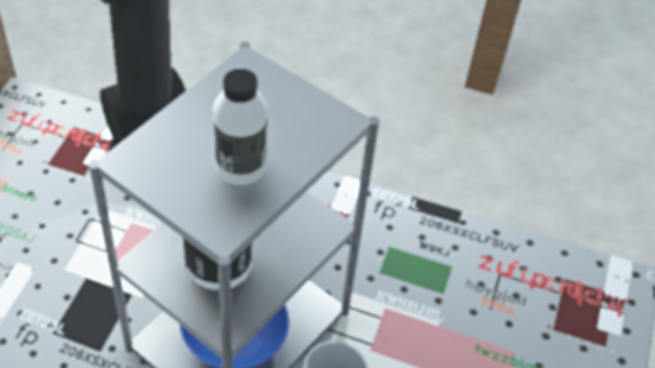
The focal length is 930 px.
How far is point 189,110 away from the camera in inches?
36.76

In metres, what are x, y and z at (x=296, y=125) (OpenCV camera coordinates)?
(-0.031, -0.058, 0.929)

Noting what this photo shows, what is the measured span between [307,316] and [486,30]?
133.6cm

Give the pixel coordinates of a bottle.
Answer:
[240,129]

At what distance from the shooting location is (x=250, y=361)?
1137 mm

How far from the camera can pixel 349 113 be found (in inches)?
37.18

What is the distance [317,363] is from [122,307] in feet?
0.788

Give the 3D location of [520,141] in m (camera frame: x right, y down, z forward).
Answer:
(0.469, -0.106, 2.408)

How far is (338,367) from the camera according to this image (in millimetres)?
1134

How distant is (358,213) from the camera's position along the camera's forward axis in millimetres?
1052

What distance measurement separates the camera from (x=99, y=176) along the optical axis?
0.891 metres

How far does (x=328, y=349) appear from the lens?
111.1 cm

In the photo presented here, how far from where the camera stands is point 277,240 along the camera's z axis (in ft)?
3.462
